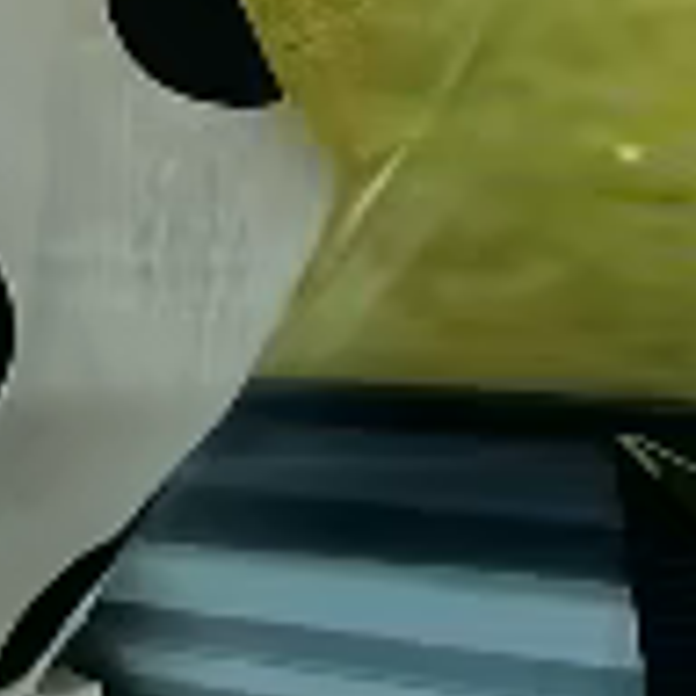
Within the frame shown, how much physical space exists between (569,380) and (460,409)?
0.02 meters

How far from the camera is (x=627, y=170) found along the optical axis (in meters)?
0.19

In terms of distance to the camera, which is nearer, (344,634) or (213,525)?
(344,634)

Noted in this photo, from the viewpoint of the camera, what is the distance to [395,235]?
20.5 centimetres

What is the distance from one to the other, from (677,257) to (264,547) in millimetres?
84

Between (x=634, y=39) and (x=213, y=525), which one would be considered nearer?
(x=634, y=39)

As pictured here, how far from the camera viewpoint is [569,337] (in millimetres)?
205

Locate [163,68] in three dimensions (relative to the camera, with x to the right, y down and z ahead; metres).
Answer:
(-0.022, -0.034, 0.198)

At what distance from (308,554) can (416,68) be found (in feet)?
0.27

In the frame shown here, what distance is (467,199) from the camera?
19.9 centimetres

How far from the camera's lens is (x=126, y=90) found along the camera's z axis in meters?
0.20

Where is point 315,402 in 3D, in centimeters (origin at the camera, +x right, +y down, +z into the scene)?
(-0.4, 0.7, 22.7)

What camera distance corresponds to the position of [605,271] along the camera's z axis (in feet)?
0.65

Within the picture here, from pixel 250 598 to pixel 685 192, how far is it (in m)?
0.10

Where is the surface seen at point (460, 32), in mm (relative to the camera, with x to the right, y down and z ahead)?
(13, -35, 186)

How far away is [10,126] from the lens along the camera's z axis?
0.20m

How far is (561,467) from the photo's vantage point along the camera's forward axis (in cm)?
21.7

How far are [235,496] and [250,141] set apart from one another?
0.06 meters

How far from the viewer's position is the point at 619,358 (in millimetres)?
204

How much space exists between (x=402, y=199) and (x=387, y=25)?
0.074ft
